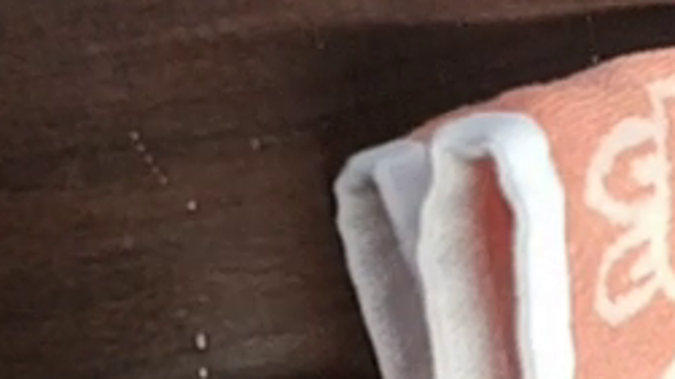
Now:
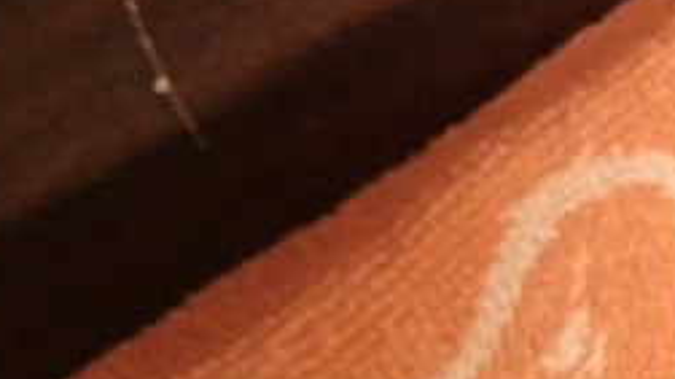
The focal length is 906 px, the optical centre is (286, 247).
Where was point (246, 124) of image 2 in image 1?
hidden
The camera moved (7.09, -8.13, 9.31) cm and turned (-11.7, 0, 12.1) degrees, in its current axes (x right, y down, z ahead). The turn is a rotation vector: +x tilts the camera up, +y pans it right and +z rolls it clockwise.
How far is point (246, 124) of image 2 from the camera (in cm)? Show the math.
In image 1: hidden, so can't triangulate
Depth by eye ≈ 9.8 cm
